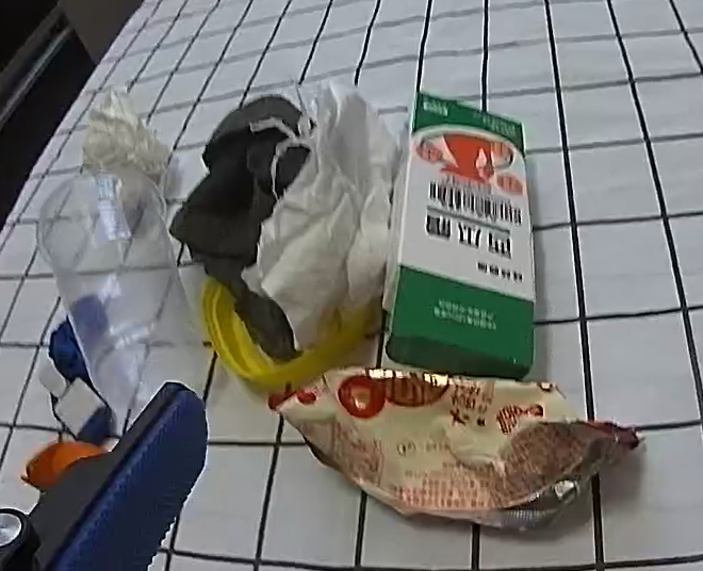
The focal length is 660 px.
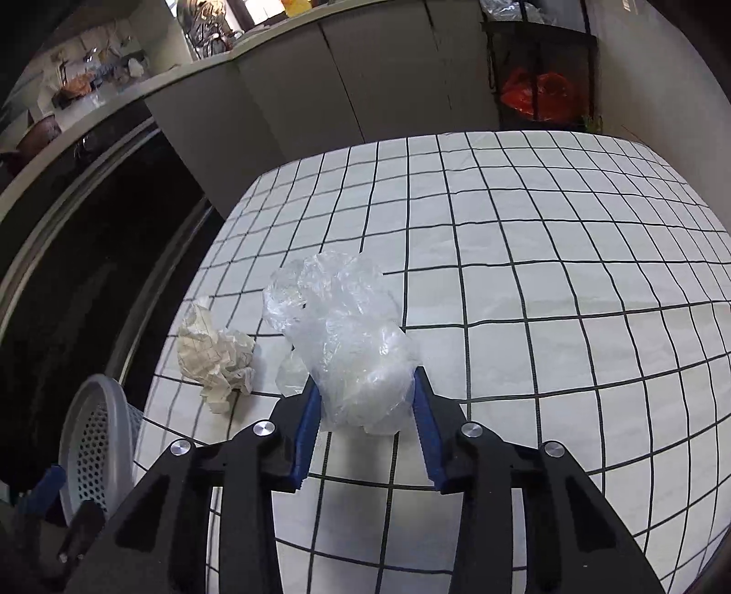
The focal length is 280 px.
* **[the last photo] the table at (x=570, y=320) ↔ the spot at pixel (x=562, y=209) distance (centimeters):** 11.7
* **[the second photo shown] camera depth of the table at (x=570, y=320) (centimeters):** 14.1
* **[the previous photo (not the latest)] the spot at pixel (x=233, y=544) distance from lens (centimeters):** 22.4
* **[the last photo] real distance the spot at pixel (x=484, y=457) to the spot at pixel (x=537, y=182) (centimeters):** 26.3
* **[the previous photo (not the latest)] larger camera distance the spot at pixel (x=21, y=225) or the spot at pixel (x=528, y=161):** spot at pixel (x=21, y=225)
